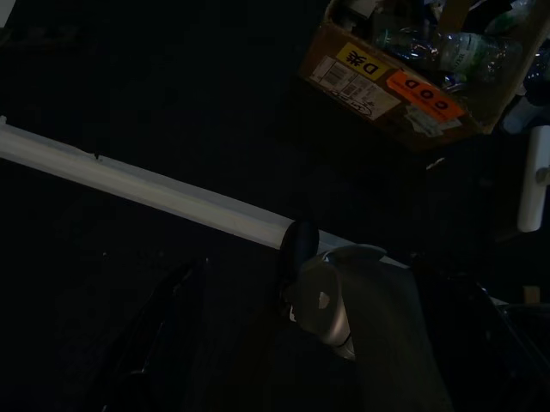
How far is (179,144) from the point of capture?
61.6cm

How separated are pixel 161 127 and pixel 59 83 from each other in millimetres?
186

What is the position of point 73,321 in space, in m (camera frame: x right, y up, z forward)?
(-0.346, -0.198, 0.585)

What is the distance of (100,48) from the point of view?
0.603 meters

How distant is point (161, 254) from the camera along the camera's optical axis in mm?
604

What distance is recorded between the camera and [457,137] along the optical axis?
1.913 feet

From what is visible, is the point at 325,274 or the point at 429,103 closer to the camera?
the point at 325,274

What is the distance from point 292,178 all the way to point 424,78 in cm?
26.7

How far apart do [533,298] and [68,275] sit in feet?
2.888

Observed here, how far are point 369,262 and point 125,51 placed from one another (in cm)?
56.1

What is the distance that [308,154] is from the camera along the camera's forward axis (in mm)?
642

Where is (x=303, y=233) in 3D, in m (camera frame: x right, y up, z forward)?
(0.045, -0.052, 0.625)

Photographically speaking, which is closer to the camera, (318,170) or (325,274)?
(325,274)

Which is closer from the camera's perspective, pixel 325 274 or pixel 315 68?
pixel 325 274

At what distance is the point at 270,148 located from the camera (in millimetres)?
635

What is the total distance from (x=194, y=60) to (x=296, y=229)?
0.355 metres

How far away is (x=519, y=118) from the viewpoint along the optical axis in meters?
0.752

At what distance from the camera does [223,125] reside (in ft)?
2.057

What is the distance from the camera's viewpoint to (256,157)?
63.3 cm

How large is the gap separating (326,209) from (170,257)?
29.1 centimetres

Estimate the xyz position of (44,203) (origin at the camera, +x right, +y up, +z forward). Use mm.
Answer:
(-394, 1, 584)
